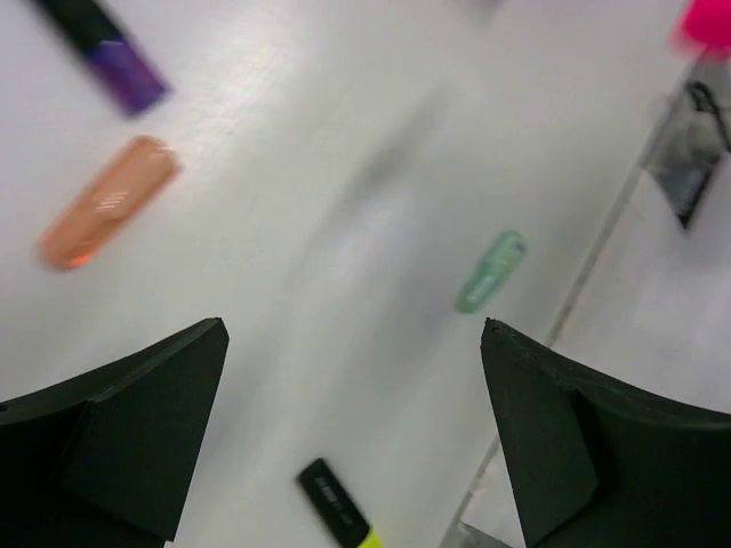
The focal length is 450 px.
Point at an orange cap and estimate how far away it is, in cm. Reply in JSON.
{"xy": [145, 164], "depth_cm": 24.6}
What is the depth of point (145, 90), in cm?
24.2
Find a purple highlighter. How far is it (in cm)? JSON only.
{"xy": [95, 37], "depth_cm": 22.6}
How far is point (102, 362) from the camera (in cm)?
25.2
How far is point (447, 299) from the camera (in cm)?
36.8
